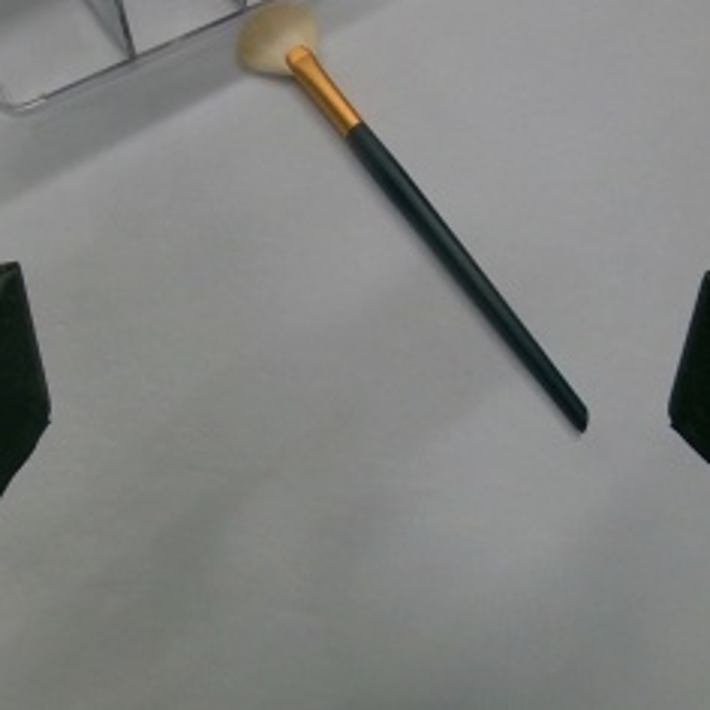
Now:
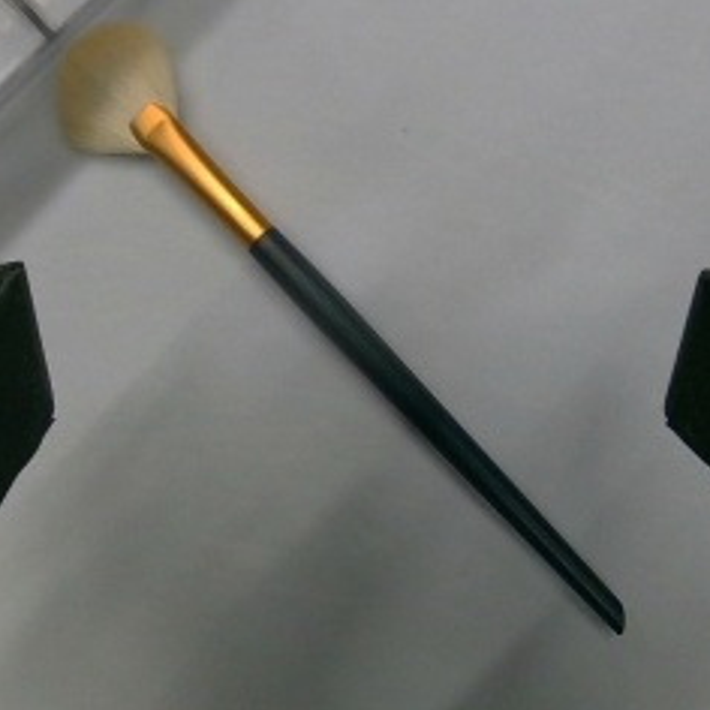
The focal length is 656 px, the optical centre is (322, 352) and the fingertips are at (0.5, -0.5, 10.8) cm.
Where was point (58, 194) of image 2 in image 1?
[225, 88]
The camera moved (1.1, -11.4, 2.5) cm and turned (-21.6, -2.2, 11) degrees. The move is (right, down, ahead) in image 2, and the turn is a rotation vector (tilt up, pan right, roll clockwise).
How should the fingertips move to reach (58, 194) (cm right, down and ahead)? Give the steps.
In image 1: (225, 88)
Lens distortion: small
Corrected for the turn = (225, 88) rotated by (21.6, 2.2, -11) degrees = (139, -234)
Shift in y = -234 - 194 = -428 px
Pixels from centre = -234 - 352 = -586 px
Depth = (focal length * move down - pixels from centre * move ahead) / shift = (656 * (-11.4) - (-586) * 2.5) / (-428) = (-7478.4 - (-1465)) / (-428) = -6013.4 / (-428) = 14.0 cm
Right of the camera = (x - centre x) * depth / focal length = (58 - 322) * 14.0 / 656 = -5.6 cm
Down from the camera = (y - centre y) * depth / focal length = (194 - 352) * 14.0 / 656 = -3.4 cm
From the fingertips = (right, down, depth) - fingertips = (-5.6, -3.4, 14.0) - (0.5, -0.5, 10.8) = (-6.1, -2.9, 3.2) cm
Between the fingers? no
